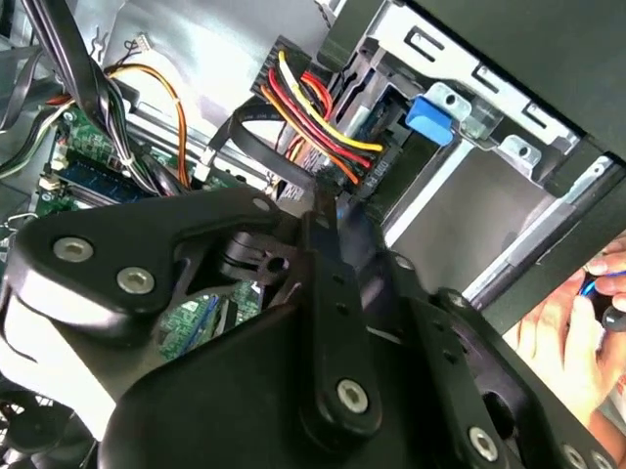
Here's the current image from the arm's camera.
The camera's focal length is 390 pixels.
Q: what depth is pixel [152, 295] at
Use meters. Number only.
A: 0.067
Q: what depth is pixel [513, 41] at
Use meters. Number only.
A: 0.111
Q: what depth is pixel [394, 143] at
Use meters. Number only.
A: 0.139
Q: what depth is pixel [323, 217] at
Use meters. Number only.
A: 0.123
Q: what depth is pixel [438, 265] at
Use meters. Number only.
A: 0.225
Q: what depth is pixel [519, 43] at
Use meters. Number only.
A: 0.111
